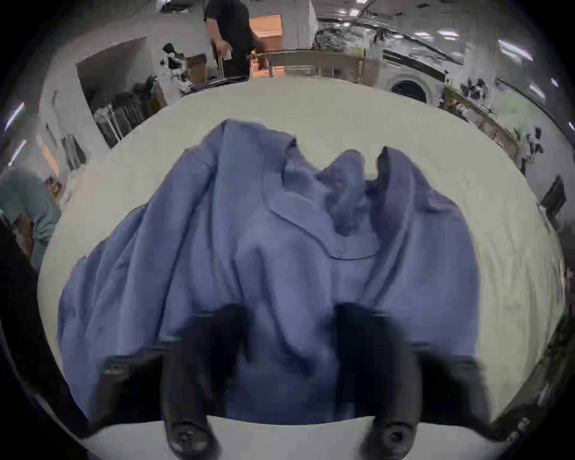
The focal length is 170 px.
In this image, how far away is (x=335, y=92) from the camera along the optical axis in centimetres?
38.4

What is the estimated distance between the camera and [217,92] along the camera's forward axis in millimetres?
442

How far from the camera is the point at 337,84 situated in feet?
1.624

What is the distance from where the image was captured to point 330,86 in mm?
441

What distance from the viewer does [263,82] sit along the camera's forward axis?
0.500 metres

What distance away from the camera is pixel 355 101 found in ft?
1.106

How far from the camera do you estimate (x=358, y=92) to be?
418 millimetres
